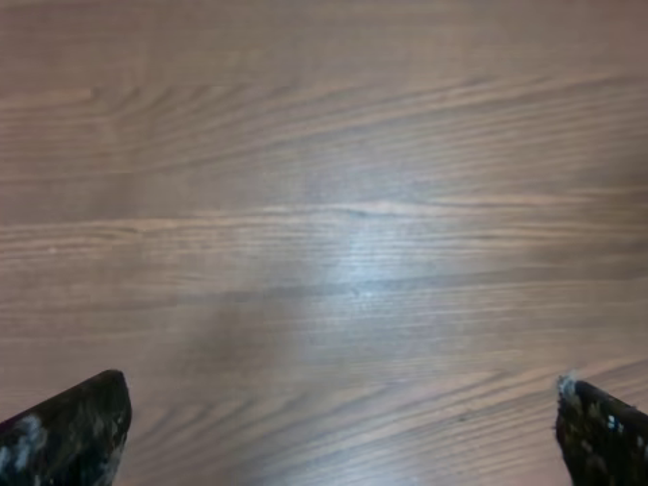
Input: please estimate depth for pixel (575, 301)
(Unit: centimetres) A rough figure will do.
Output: Approx. 40 cm
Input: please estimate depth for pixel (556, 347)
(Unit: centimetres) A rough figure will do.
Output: Approx. 39 cm
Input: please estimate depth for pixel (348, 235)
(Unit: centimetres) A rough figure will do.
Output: Approx. 40 cm
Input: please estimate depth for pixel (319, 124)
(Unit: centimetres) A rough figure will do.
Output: Approx. 41 cm
